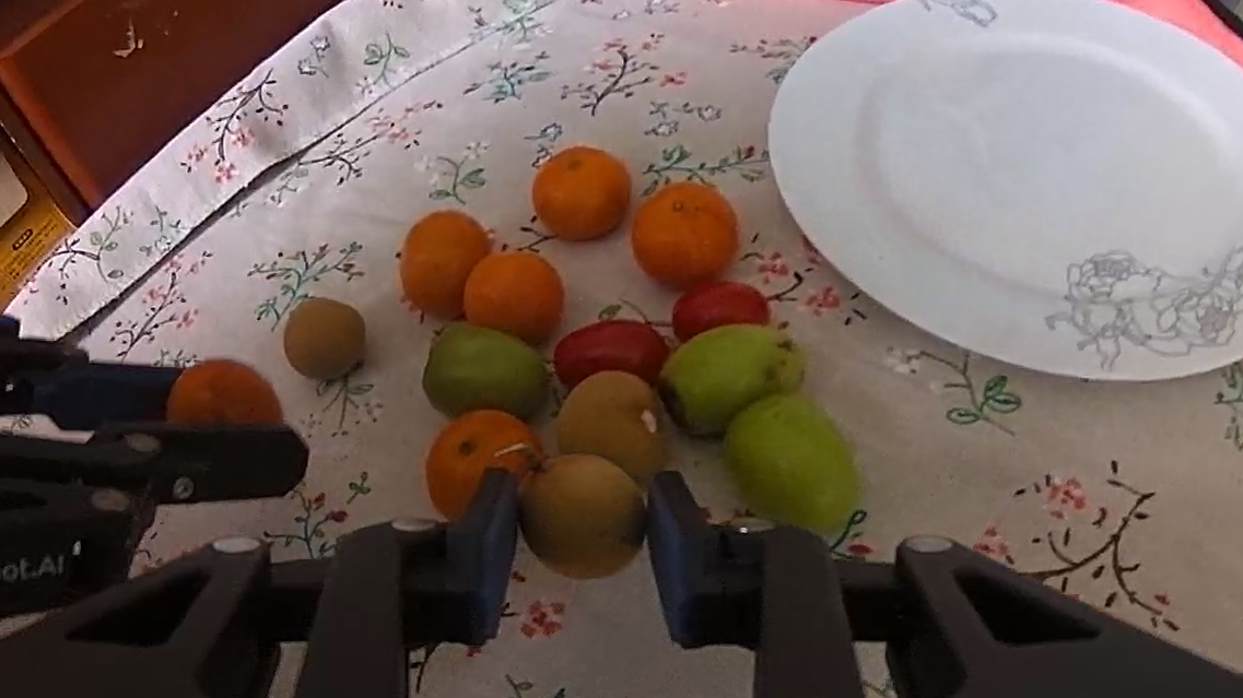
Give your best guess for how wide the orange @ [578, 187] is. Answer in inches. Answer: about 1.3 in
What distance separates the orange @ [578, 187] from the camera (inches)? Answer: about 10.4 in
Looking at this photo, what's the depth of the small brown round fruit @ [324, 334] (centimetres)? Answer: about 25.0 cm
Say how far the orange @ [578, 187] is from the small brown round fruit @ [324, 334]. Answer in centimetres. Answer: about 9.5 cm
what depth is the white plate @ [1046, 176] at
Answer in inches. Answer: about 9.3 in
